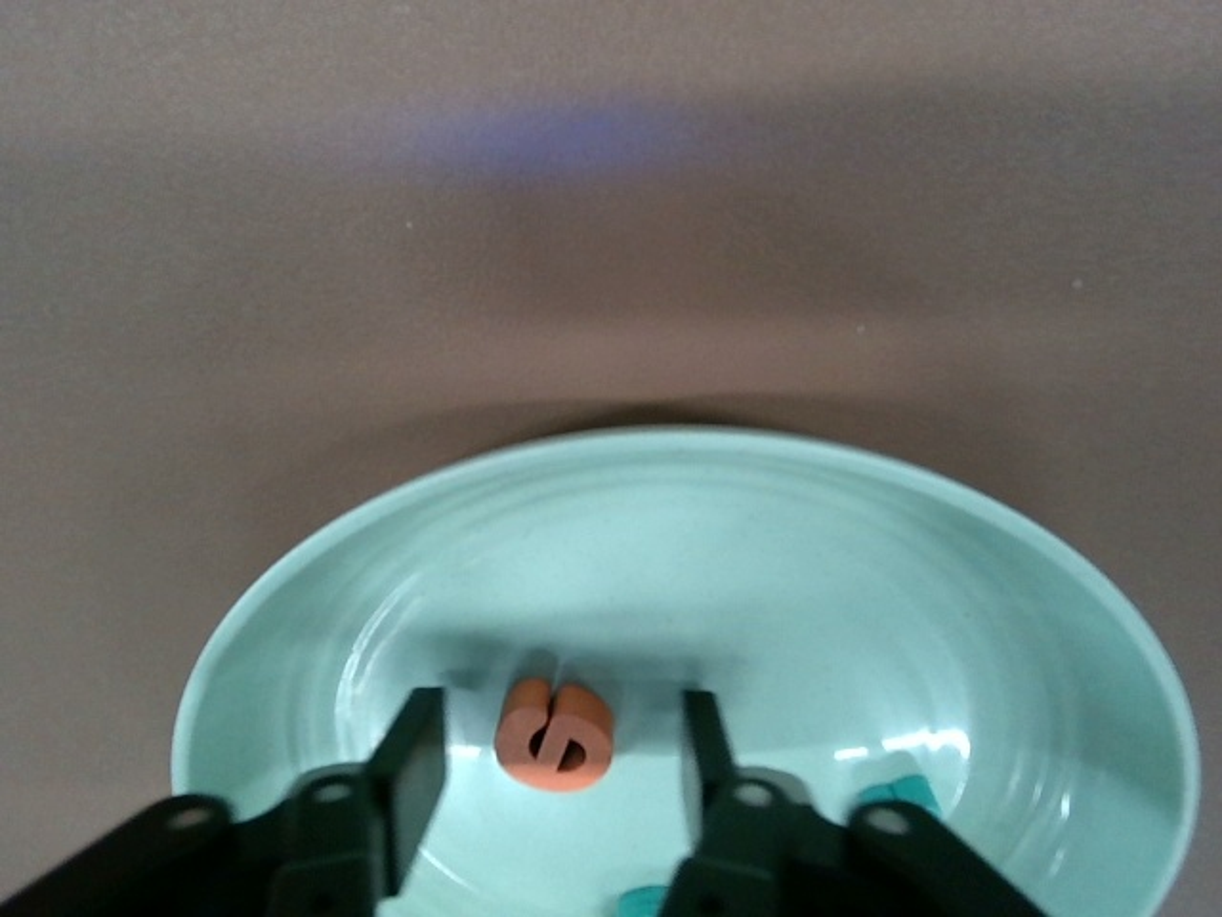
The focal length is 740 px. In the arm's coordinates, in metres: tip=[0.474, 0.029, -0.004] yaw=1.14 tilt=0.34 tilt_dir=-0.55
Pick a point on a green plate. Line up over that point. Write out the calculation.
Green plate: at (802, 574)
Going straight down, the gripper lands at: (567, 730)
Gap right in the picture ~ 0.047 m
Gap up in the picture ~ 0.044 m
Picture right, in the arm's axes = (cos(yaw), sin(yaw)) = (cos(1.14), sin(1.14)) = (0.418, 0.909)
Picture up, in the arm's axes = (-sin(yaw), cos(yaw)) = (-0.909, 0.418)
Move = gap right * picture right + gap up * picture up = 0.047 * (0.418, 0.909) + 0.044 * (-0.909, 0.418) = (-0.020, 0.061) m
Target = tip + move = (0.474, 0.029) + (-0.020, 0.061) = (0.454, 0.090) m
Distance to move = sqrt((-0.020)**2 + 0.061**2) = 0.064 m
Lined up to begin with (within 0.02 m)? 0.064 >= 0.02, so no
